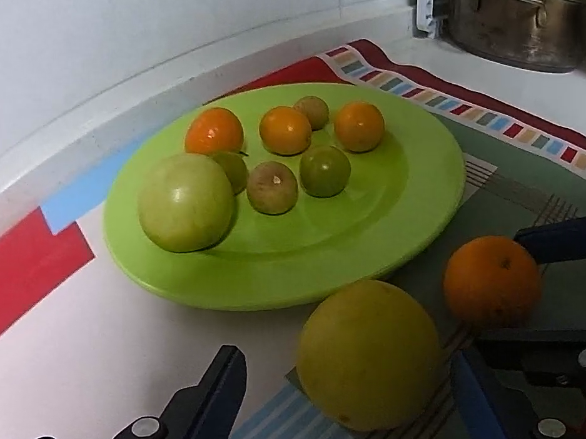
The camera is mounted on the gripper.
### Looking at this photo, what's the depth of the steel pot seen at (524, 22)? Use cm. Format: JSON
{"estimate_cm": 34.5}

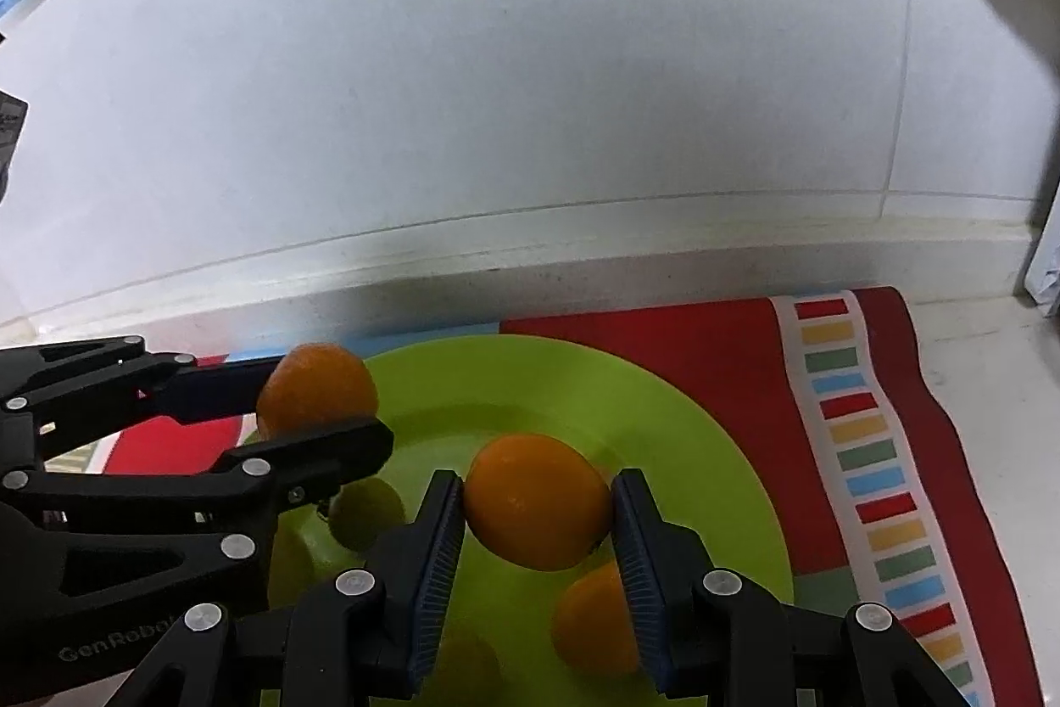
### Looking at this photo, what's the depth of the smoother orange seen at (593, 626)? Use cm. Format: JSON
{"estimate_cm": 12.3}

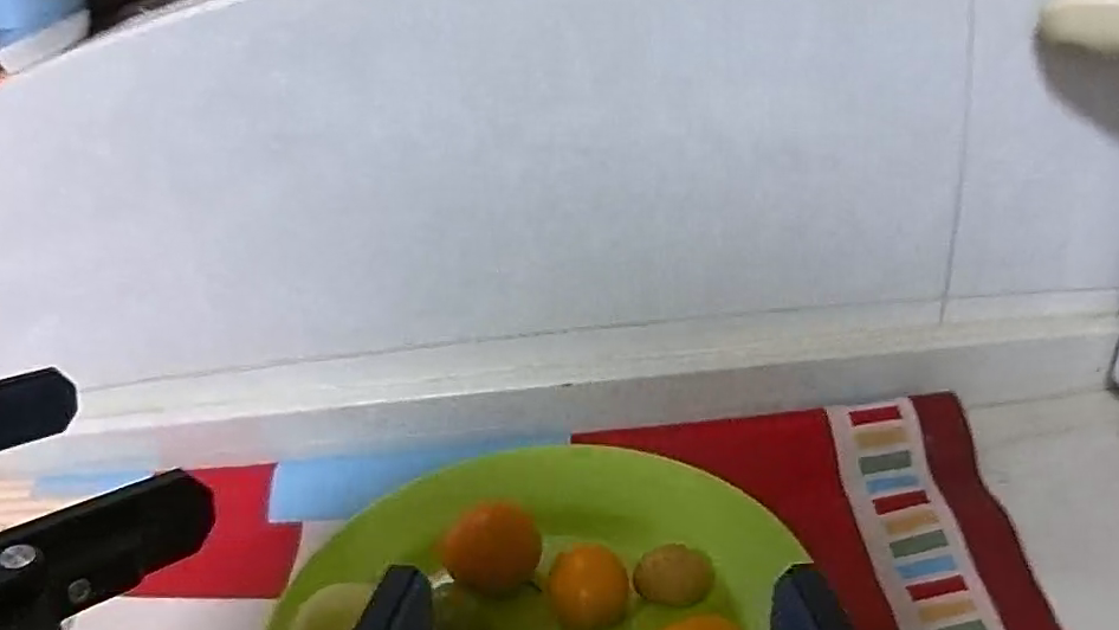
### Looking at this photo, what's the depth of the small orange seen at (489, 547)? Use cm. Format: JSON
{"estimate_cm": 27.3}

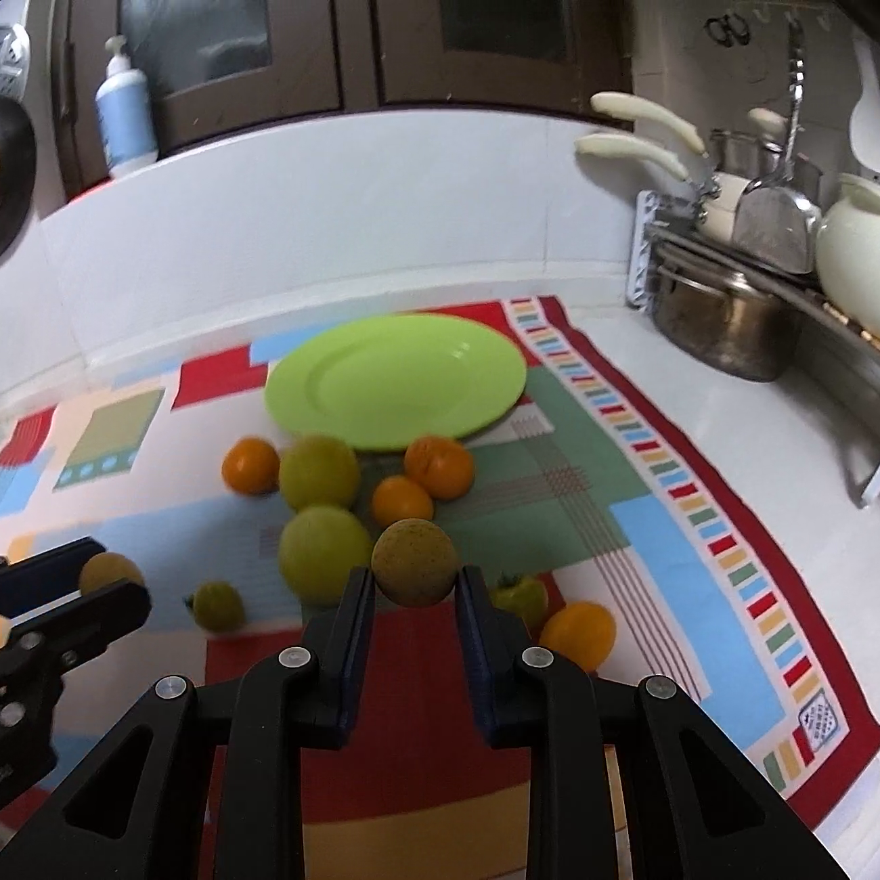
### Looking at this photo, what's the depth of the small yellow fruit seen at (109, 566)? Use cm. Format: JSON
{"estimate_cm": 11.4}

